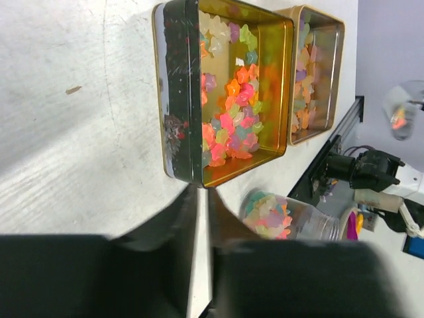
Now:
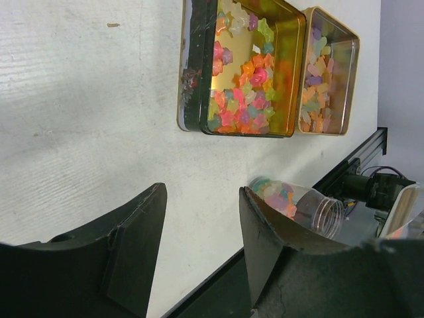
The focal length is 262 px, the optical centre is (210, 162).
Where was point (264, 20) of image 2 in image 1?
[245, 27]
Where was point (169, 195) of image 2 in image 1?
hidden
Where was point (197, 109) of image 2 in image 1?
[188, 165]
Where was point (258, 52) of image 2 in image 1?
[242, 65]
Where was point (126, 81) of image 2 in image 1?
[102, 149]
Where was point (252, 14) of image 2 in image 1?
[231, 23]
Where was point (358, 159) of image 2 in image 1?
[339, 136]
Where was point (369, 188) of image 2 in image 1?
[352, 169]
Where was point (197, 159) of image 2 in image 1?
hidden
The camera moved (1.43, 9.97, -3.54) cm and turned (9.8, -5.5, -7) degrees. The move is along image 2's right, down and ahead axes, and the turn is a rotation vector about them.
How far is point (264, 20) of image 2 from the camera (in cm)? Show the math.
In image 1: (245, 27)
Lens distortion: small
With the camera's turn undone = (245, 27) rotated by (-9.8, 5.5, 7) degrees = (281, 84)
Disparity in y = 84 − 20 = 64 px
Pixels from centre = 84 − 162 = -78 px
Depth = (focal length × move down − pixels from centre × move ahead) / disparity = (262 × 9.97 − (-78) × (-3.54)) / 64 = (2612.14 − 276.12) / 64 = 2336.02 / 64 = 36.5 cm
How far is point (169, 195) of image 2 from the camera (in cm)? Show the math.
In image 1: hidden, so can't triangulate
Estimated depth ≈ 32.0 cm
